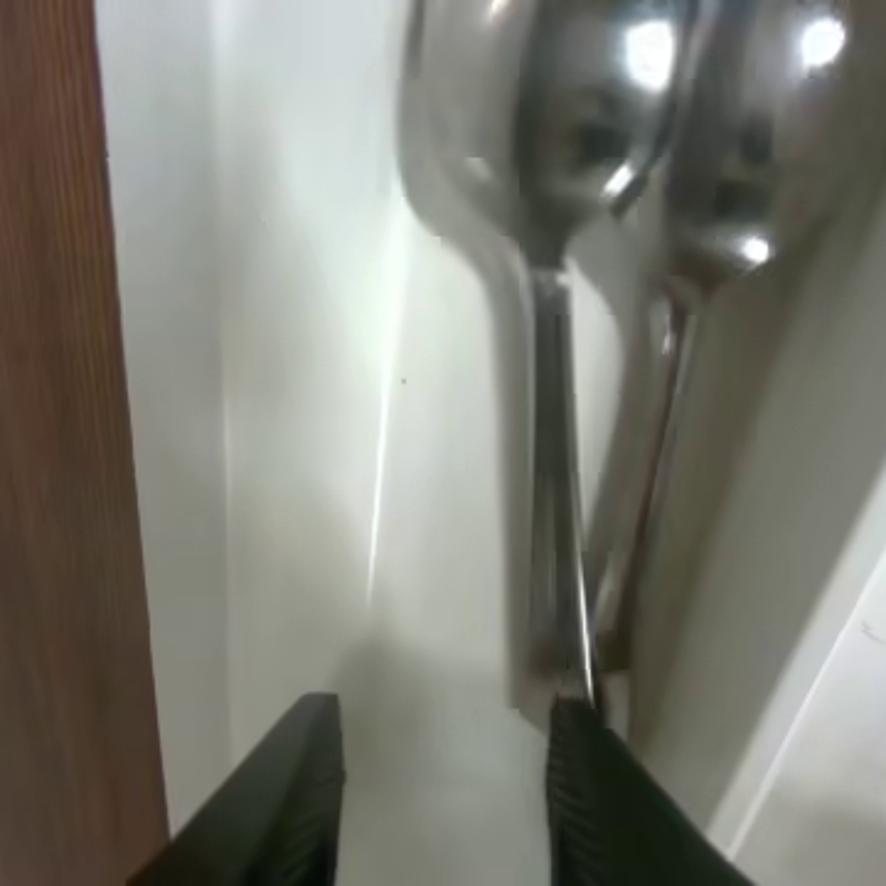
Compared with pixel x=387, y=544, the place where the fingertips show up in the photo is lower.
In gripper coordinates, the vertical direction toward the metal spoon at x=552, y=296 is up.
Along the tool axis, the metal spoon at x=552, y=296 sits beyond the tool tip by 7 cm.
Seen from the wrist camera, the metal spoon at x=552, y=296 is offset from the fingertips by 2 cm right.
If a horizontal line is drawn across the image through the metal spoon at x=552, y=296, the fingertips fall below it.
